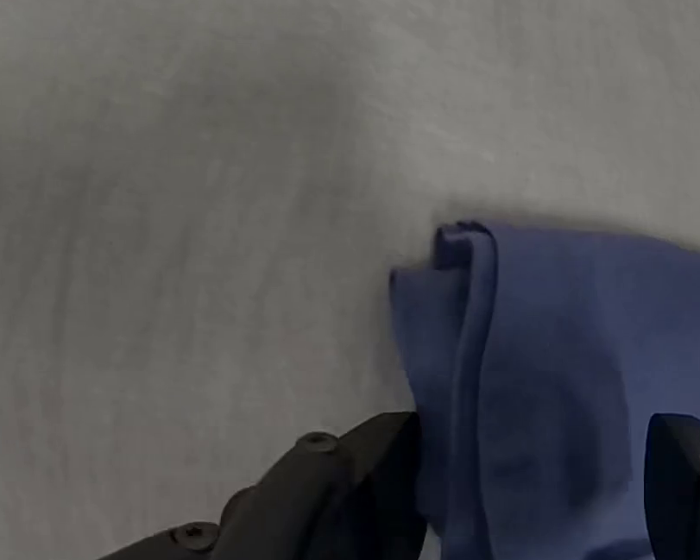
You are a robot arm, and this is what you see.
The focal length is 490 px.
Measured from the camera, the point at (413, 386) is 118 mm away.
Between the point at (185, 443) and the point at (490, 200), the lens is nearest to the point at (185, 443).
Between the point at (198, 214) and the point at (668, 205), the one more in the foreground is the point at (198, 214).
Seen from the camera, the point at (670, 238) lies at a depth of 145 mm.
